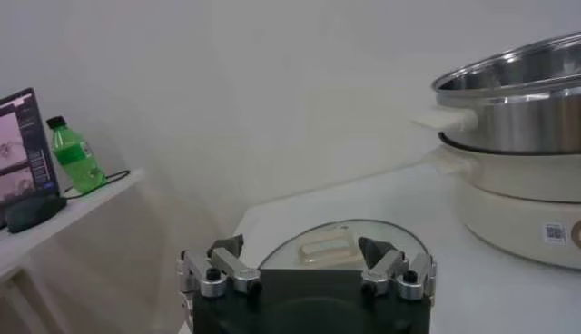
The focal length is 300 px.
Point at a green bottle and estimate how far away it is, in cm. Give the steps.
Location: (73, 154)
Endpoints: (51, 118), (94, 189)
Size in the image = sqrt((94 - 51)^2 + (189 - 118)^2) = 83 px
Physical size ≈ 16.7 cm
Distance from the camera = focal length * physical size / size in the image = 300 * 16.7 / 83 = 60.4 cm
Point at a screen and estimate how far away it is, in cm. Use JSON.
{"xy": [18, 145], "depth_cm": 69.9}
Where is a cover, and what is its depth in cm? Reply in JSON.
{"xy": [344, 243], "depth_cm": 43.6}
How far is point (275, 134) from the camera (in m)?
0.749
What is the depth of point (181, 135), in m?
0.786
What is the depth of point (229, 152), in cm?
78.3
